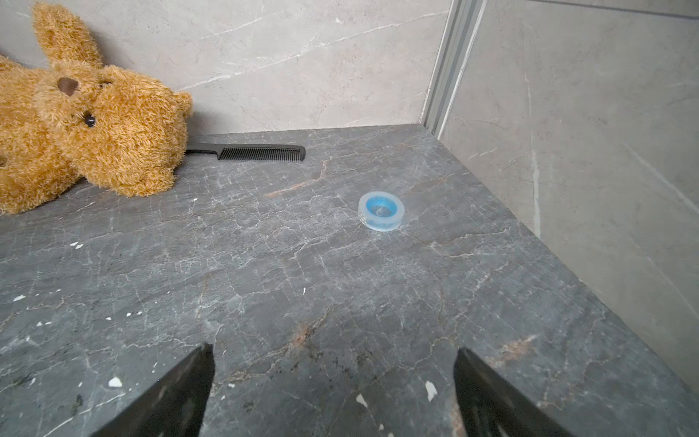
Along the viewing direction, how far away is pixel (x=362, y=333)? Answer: 19.1 cm
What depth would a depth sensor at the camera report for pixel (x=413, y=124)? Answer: 48.2 cm
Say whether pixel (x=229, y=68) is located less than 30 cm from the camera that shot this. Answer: no
